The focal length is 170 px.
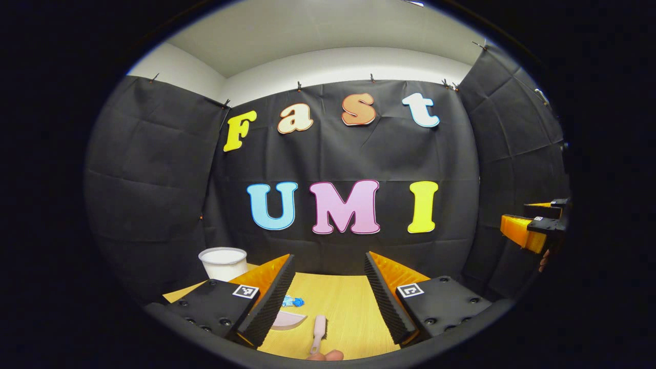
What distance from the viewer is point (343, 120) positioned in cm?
91.3

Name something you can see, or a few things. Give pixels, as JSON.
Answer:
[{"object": "small pink broom", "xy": [319, 332]}, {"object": "pale pink dustpan", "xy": [288, 321]}, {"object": "wooden desktop", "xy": [348, 312]}, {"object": "white ribbed garbage bin", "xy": [223, 262]}]

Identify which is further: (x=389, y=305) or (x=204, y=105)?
(x=204, y=105)

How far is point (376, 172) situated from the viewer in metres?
0.860

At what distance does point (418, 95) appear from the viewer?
836mm

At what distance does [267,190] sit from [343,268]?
717mm

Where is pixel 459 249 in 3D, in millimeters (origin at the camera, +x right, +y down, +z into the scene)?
(800, 429, 675)

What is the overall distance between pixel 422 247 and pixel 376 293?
920 millimetres

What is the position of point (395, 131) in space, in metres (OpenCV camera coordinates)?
(0.398, -0.366, 0.849)

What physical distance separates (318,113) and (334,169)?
16.82 inches

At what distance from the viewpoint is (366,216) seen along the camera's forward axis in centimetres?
85.7

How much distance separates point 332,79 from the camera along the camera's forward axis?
101.4 cm

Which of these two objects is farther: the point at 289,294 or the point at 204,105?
the point at 204,105

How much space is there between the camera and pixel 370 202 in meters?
0.856

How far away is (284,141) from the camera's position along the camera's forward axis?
0.982 m

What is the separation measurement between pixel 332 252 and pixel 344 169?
549 mm

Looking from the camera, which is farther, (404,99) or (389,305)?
(404,99)

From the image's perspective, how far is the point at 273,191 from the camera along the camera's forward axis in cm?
96.8
